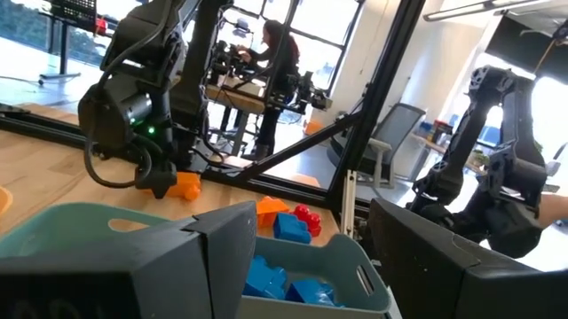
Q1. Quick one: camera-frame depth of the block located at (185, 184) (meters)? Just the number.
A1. 0.52

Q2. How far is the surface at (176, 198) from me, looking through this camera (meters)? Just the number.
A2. 0.52

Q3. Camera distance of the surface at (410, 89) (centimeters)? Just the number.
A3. 461

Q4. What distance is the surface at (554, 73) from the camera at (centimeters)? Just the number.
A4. 420

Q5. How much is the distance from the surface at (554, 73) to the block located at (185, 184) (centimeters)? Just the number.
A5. 570

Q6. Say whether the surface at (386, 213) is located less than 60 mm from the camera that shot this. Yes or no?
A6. no

